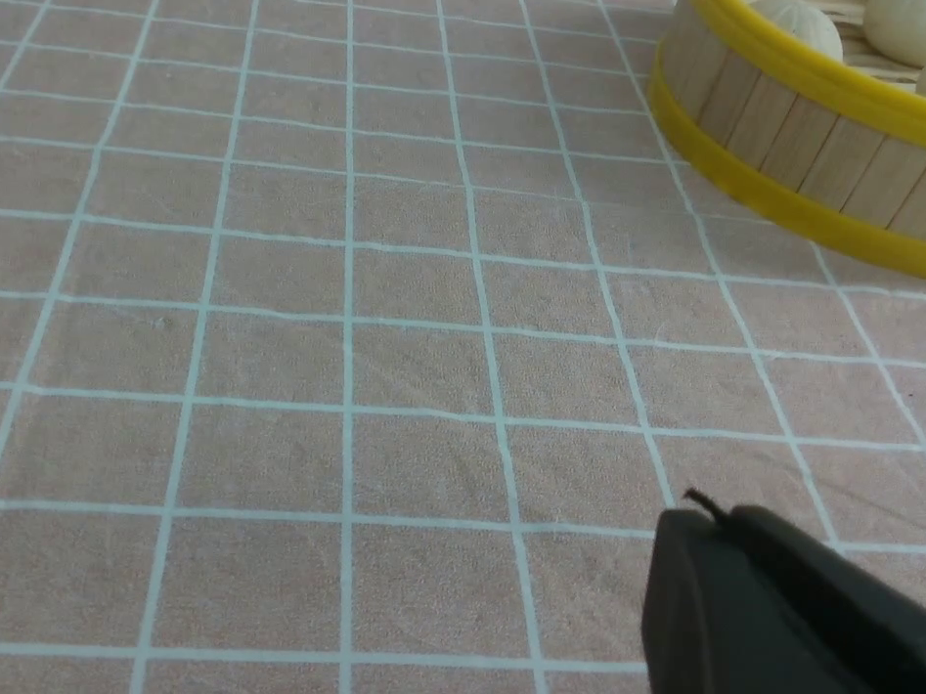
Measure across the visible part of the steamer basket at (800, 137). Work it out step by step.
Physical span ≈ 6.7 cm
Edges: (794, 230), (868, 76)
Span in the image = √((868 − 794)² + (230 − 76)²) = 171 px
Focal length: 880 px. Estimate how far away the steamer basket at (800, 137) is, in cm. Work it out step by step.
Distance from the camera = focal length × physical span ÷ span in the image = 880 × 6.7 ÷ 171 = 34.5 cm
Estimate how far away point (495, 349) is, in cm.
30.0
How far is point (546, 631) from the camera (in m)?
0.228
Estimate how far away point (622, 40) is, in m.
0.493
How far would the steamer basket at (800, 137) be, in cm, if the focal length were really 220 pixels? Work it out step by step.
Distance from the camera = focal length × physical span ÷ span in the image = 220 × 6.7 ÷ 171 = 8.6 cm
